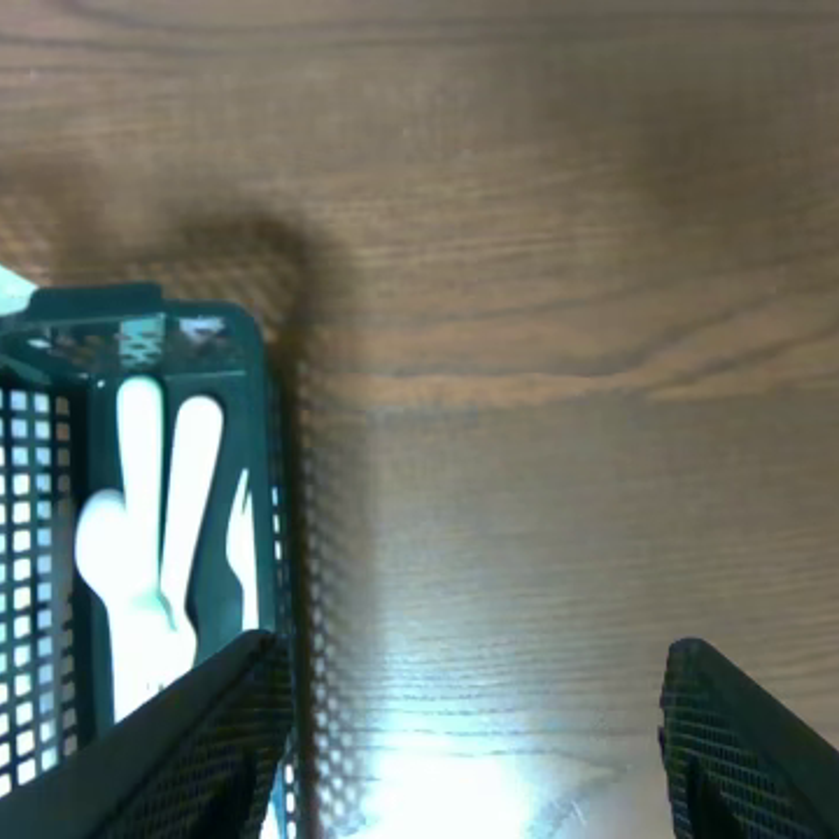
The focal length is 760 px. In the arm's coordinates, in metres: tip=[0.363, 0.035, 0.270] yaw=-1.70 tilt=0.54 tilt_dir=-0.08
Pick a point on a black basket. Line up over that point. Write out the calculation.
Black basket: at (45, 360)
Spot straight below the gripper: (491, 549)
Error right in the image ≈ -0.198 m
Error up in the image ≈ 0.085 m
Image right, in the arm's axes = (cos(yaw), sin(yaw)) = (cos(-1.70), sin(-1.70)) = (-0.129, -0.992)
Image up, in the arm's axes = (-sin(yaw), cos(yaw)) = (0.992, -0.129)
Move = error right × image right + error up × image up = -0.198 × (-0.129, -0.992) + 0.085 × (0.992, -0.129) = (0.110, 0.185) m
Target = tip + move = (0.363, 0.035) + (0.110, 0.185) = (0.473, 0.220) m
Distance to move = √(0.110² + 0.185²) = 0.215 m
Lined up before moving (within 0.02 m)? 0.215 ≥ 0.02, so no
